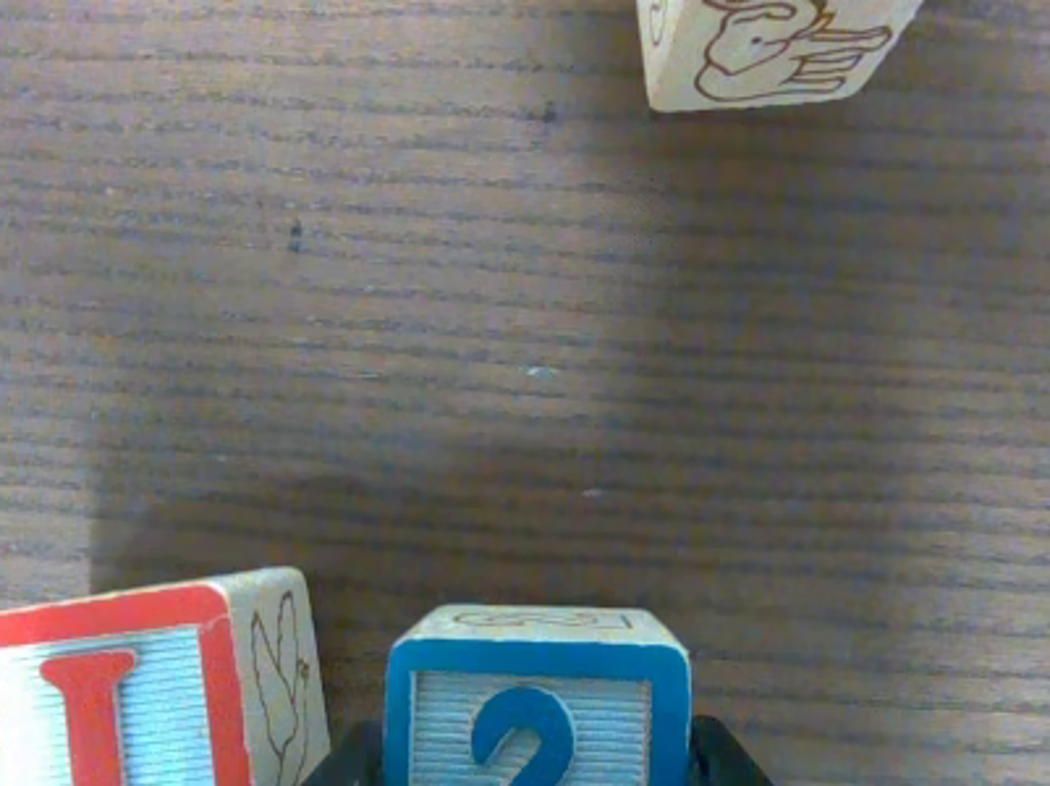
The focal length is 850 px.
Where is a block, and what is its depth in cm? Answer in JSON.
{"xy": [538, 748], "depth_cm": 7.9}
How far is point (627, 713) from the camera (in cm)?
7.9
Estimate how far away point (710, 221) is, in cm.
11.6
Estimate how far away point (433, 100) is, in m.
0.12
